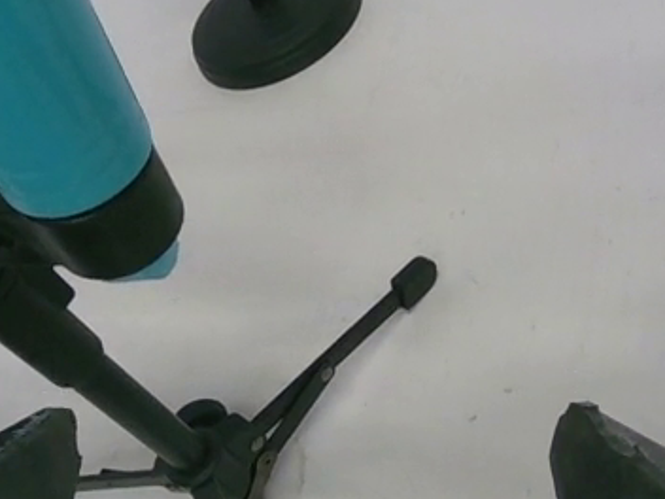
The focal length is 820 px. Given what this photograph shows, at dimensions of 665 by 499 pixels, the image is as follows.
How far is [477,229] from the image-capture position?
35.9cm

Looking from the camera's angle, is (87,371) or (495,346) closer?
(87,371)

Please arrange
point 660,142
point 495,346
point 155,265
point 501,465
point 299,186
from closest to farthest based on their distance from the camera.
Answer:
point 155,265, point 501,465, point 495,346, point 660,142, point 299,186

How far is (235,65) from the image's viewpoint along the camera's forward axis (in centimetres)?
48.8

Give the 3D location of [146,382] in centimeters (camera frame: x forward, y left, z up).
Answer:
(38.0, 8.8, -6.3)

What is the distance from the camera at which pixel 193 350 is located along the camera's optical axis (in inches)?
14.97

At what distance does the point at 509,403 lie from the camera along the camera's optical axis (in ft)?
0.992

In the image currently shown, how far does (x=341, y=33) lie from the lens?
48.4 centimetres

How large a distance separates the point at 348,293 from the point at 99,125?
8.97 inches

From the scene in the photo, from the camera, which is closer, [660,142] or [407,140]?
[660,142]

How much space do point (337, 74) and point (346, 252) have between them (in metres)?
0.130

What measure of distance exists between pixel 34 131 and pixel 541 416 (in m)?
0.216

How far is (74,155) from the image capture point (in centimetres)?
14.6

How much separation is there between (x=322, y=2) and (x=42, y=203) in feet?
1.201

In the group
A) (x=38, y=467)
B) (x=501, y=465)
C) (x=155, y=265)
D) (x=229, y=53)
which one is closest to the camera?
(x=38, y=467)

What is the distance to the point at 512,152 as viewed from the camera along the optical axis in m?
0.379

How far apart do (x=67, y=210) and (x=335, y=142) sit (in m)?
0.287

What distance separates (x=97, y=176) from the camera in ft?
0.494

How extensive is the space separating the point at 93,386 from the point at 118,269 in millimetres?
76

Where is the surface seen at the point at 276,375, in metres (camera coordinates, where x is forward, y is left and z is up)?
(0.352, 0.024, -0.055)

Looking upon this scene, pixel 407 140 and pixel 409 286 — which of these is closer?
pixel 409 286

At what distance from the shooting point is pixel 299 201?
0.415 m

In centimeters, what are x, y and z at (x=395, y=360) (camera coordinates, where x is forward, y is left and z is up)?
(33.3, -2.6, -4.6)
